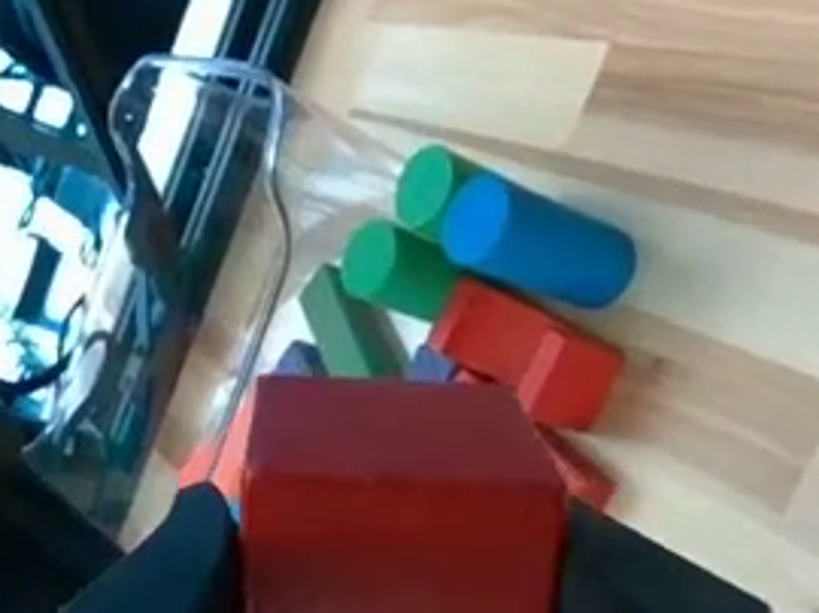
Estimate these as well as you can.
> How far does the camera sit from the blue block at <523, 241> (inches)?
Close to 12.2 inches.
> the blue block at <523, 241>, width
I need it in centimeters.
Around 2.9 centimeters, I'd say.
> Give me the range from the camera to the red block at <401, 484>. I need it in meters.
Looks like 0.090 meters.
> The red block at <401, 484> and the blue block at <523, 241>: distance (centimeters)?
Looks like 23.4 centimeters.
